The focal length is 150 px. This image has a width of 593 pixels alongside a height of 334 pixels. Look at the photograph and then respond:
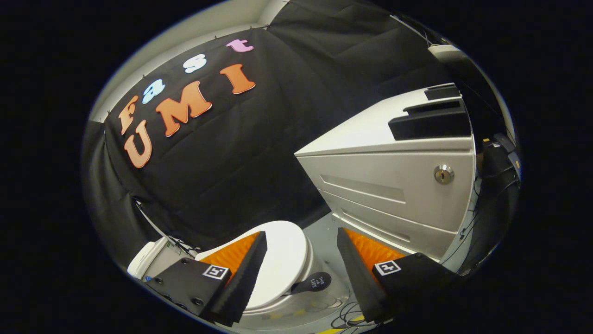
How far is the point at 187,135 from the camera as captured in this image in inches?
29.90

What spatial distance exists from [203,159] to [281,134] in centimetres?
55.5

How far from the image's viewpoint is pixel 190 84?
2.228ft

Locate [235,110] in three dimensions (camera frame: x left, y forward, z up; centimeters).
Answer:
(42.1, 84.6, 46.5)

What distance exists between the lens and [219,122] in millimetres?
825

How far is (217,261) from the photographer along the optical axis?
0.277 feet

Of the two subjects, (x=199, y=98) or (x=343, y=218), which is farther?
(x=199, y=98)

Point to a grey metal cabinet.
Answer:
[394,185]

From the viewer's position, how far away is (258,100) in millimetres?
881

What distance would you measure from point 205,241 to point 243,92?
1.358 metres

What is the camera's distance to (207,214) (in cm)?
91.9

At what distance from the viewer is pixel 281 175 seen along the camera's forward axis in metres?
1.033

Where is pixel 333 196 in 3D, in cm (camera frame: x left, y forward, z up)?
(-9.2, 41.3, -7.5)

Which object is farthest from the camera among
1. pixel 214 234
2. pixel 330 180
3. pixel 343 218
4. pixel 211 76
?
pixel 214 234

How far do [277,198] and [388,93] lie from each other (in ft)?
3.719

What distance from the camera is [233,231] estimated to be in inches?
40.08

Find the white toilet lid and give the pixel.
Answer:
(283, 262)

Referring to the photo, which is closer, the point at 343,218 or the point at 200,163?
the point at 343,218

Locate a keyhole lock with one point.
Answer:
[443,174]

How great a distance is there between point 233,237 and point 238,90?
4.121 feet
